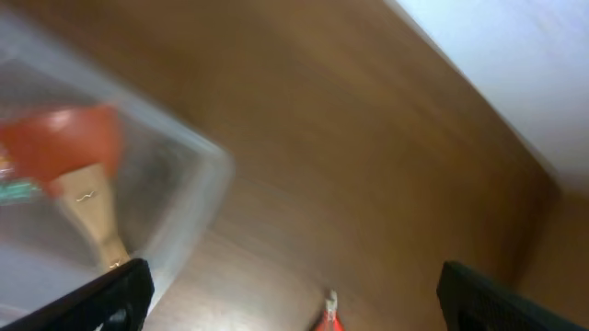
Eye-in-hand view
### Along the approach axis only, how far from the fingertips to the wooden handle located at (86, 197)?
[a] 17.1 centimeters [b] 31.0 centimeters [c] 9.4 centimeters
[a] 17.1 centimeters

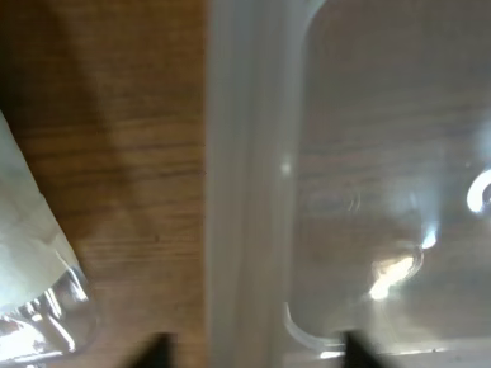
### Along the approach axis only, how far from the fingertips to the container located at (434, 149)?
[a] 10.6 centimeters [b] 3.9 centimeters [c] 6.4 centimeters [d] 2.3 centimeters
[c] 6.4 centimeters

